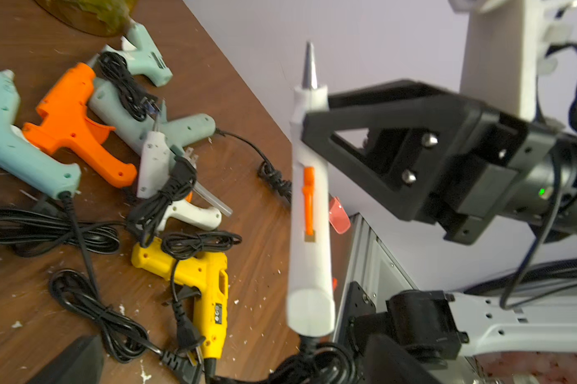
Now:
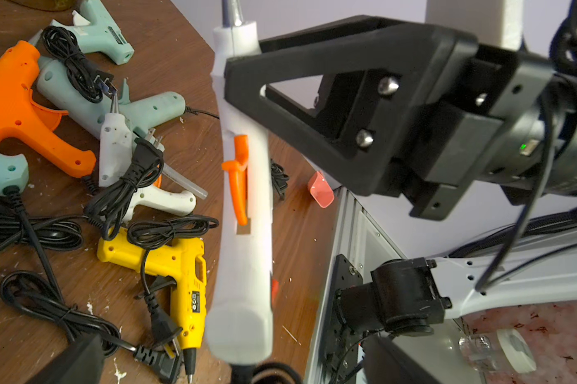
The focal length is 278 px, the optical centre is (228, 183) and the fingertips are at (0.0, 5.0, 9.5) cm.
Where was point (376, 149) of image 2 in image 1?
[418, 185]
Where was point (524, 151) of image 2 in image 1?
[543, 196]
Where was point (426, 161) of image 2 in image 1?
[457, 197]
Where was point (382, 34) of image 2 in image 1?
[426, 103]
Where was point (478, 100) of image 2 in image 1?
[500, 154]
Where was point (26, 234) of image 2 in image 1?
[74, 236]
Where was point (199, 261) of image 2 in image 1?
[222, 275]
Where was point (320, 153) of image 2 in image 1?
[371, 185]
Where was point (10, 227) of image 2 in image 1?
[61, 228]
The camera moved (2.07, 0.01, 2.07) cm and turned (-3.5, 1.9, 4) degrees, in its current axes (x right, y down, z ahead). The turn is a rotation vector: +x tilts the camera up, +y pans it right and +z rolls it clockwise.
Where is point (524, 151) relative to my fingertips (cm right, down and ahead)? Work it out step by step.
Match in image 1: (543, 196)
Lens distortion: small
Without the rotation = (543, 196) rotated by (3.5, -1.9, -4) degrees = (523, 158)
Disparity in y = 158 - 151 = 7 px, too small to triangulate
Estimated depth ≈ 13.0 cm
Right of the camera = (x - centre x) · depth / focal length = (524 - 228) · 13.0 / 278 = 13.8 cm
Down from the camera = (y - centre y) · depth / focal length = (151 - 183) · 13.0 / 278 = -1.5 cm
Offset = (right, down, depth) - fingertips = (13.8, -1.5, 13.0) - (0.0, 5.0, 9.5) = (13.8, -6.5, 3.5) cm
Between the fingers? no
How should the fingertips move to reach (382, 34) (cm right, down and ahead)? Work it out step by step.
Match in image 1: (426, 103)
Lens distortion: small, but non-square pixels can throw off triangulation
Estimated depth ≈ 10.4 cm
Right of the camera ≈ 5.8 cm
Down from the camera ≈ -5.2 cm
Offset = (right, down, depth) - fingertips = (5.8, -5.2, 10.4) - (0.0, 5.0, 9.5) = (5.8, -10.2, 0.9) cm
Between the fingers? no
